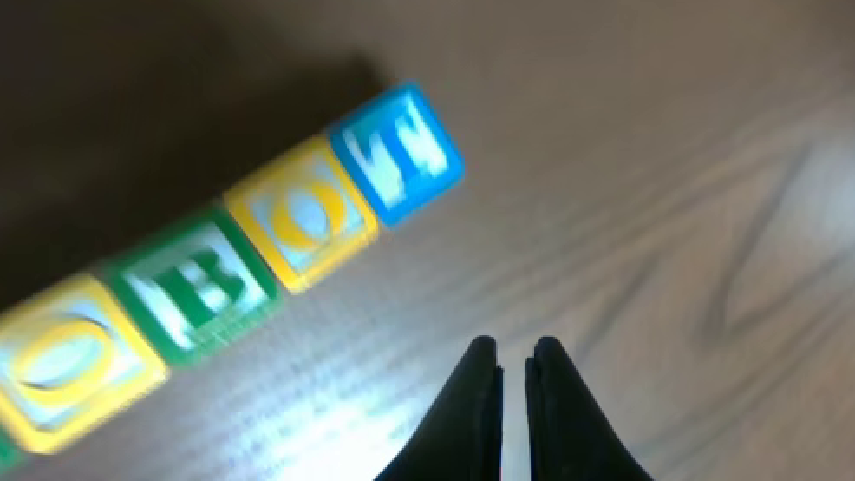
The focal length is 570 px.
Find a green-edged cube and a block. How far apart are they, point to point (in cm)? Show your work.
Green-edged cube: pixel (191, 283), depth ≈ 13.5 cm
Block: pixel (58, 365), depth ≈ 12.4 cm
Difference across the image ≈ 2.8 cm
Depth difference = 13.5 - 12.4 = 1.1 cm
Straight-line distance = √(difference across the image² + depth difference²) = √(2.8² + 1.1²) = 3.0 cm
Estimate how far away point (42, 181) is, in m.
0.15
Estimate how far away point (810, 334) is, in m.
0.28
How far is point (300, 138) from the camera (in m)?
0.18
